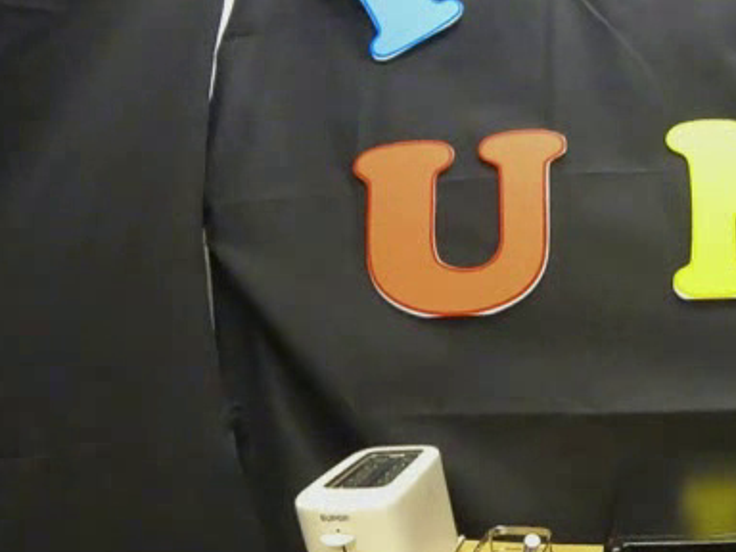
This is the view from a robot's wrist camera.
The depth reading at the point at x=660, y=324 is 0.737 m.
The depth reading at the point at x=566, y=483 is 0.753 m.
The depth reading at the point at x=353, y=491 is 0.602 m.
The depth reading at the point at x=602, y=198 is 0.803 m.
